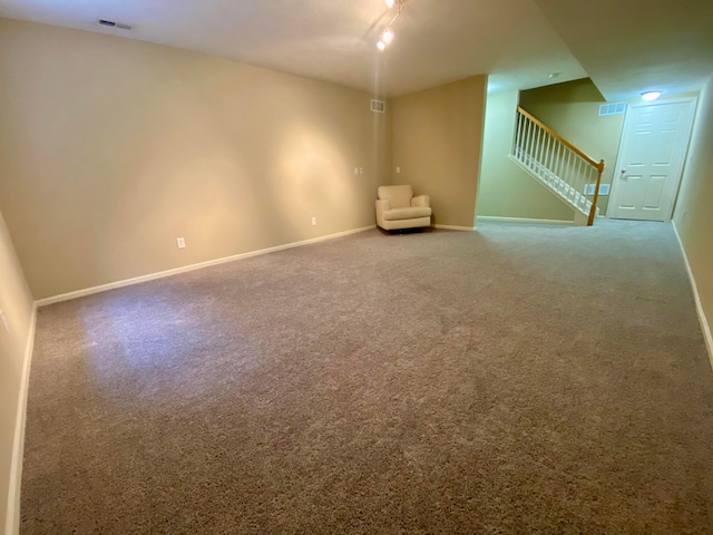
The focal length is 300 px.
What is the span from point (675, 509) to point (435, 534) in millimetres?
755

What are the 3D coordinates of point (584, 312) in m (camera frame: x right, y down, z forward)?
(1.66, 0.33, 2.21)

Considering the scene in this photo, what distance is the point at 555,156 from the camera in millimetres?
5945

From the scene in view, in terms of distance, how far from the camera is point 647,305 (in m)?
2.29

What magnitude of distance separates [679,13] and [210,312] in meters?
4.44

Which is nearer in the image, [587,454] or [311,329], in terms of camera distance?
[587,454]

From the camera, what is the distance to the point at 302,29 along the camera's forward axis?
2.85 m

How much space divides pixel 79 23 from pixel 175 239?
1.95 meters

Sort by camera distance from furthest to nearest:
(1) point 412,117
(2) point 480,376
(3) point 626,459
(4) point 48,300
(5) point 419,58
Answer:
1. (1) point 412,117
2. (5) point 419,58
3. (4) point 48,300
4. (2) point 480,376
5. (3) point 626,459

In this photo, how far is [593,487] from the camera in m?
1.01

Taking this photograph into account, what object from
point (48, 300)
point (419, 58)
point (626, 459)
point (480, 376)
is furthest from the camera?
point (419, 58)

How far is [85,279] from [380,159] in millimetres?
4719

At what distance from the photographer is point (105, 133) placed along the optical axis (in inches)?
112

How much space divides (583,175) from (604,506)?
6588 mm

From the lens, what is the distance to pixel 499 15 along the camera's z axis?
8.86ft

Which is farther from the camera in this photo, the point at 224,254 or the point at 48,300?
the point at 224,254

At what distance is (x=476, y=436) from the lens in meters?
1.21

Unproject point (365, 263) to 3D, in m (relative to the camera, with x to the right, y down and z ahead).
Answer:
(0.11, -0.05, 3.59)

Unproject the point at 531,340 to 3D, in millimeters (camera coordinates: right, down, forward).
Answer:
(1087, 452, 1879)

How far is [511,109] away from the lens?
559 cm

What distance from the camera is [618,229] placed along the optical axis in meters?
5.02

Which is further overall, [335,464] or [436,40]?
[436,40]

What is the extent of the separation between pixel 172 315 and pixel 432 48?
380 cm
